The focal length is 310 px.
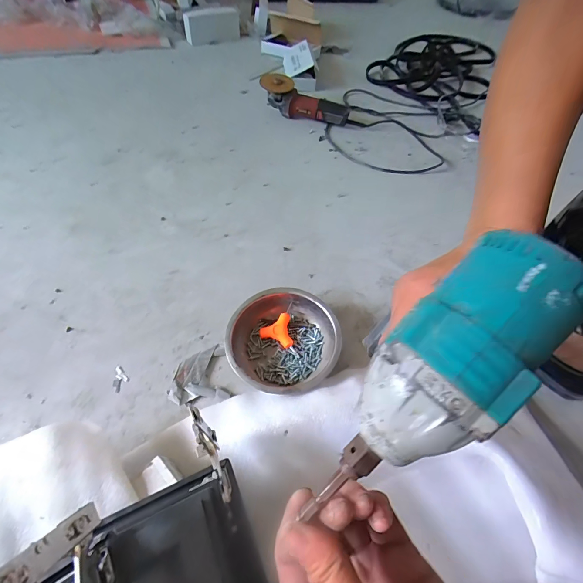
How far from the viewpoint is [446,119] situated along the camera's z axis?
102.6cm

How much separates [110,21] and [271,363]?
1.48 meters

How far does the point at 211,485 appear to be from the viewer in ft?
1.13

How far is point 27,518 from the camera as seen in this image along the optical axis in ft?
1.14

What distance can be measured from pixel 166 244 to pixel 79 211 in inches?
9.24

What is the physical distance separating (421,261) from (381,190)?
0.24m

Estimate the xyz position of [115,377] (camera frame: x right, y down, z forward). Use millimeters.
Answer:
(-287, 140, 511)

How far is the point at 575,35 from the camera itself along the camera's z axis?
193 millimetres

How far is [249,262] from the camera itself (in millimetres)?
671

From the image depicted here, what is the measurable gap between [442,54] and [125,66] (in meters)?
1.18

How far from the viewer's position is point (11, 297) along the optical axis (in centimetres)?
58.1

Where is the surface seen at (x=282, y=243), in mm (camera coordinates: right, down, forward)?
(-21, -107, 699)

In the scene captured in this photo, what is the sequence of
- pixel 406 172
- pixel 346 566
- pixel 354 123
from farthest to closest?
1. pixel 354 123
2. pixel 406 172
3. pixel 346 566

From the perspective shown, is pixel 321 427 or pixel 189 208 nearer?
pixel 321 427

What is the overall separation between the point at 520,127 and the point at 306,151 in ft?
2.46

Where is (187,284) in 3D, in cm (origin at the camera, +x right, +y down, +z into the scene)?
(-20.3, -1.3, 61.3)

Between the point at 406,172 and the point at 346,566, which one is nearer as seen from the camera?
the point at 346,566

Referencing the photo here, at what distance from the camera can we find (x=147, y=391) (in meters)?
0.50

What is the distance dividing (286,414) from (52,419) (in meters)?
0.36

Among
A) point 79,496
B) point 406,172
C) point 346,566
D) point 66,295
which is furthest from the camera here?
point 406,172

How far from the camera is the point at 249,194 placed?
78.5 centimetres

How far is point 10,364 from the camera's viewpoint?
0.51 m

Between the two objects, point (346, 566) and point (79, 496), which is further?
point (79, 496)
